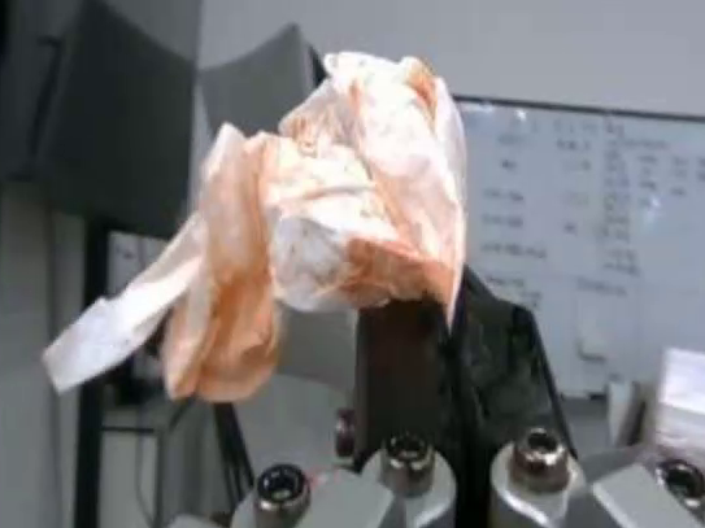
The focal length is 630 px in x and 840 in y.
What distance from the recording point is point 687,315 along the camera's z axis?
2.782 m

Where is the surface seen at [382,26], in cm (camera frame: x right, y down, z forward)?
(12.8, -75.3, 267.6)

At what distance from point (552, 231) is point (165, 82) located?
188.1 centimetres

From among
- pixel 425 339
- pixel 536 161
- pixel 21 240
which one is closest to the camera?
pixel 425 339

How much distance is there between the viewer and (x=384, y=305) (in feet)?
0.435

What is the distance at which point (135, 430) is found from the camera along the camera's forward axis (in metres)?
1.754

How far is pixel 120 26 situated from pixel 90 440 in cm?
61.4

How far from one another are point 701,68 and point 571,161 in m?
0.683

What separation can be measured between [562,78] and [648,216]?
595 millimetres

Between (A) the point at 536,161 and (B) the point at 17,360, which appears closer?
(B) the point at 17,360

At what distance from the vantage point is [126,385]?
185.8 centimetres

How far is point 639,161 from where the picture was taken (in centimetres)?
271.8

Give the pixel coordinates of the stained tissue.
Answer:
(312, 228)

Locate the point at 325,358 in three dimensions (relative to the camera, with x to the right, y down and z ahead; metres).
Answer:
(-0.070, 0.183, 1.653)

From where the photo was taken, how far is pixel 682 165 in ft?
9.006

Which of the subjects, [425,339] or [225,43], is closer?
[425,339]

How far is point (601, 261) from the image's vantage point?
271.5 centimetres

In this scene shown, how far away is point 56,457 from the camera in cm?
114.2
